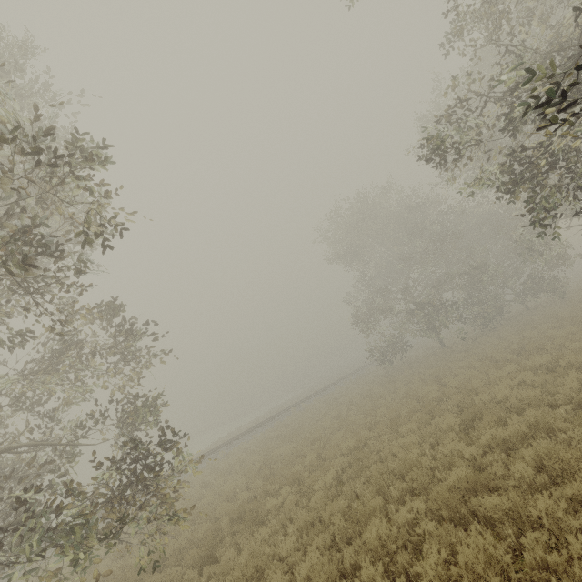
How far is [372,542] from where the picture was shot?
5297mm

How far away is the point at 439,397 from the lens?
13.3m

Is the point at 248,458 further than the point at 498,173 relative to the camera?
Yes

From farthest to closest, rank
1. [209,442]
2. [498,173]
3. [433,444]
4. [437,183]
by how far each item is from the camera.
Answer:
[209,442] > [437,183] > [433,444] > [498,173]

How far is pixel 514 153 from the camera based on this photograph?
278 inches

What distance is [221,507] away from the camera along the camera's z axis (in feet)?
37.3

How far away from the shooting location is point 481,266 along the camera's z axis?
23.1 metres

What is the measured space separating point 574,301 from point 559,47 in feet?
68.2

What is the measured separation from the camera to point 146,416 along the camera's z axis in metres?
9.67

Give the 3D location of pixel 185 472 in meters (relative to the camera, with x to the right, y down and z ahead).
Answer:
(-3.08, 5.27, 8.45)

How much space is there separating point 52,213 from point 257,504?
10.3m

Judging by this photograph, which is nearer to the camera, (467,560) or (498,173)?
(467,560)

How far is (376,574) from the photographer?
4.71m

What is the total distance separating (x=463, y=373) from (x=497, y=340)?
5.28 m

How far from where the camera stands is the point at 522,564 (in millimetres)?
4398

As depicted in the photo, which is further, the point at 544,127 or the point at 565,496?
the point at 565,496

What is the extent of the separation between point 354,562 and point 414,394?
11.3 metres

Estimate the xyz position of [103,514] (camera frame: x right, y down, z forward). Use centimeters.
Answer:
(-479, 569, 742)

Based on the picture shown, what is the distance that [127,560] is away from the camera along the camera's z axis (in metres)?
9.86

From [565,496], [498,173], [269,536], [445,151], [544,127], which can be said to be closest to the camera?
[544,127]

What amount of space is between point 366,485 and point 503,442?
3718 millimetres

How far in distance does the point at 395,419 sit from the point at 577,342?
774 centimetres

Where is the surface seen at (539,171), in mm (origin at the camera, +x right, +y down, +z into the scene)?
(5712, -2747, 6684)
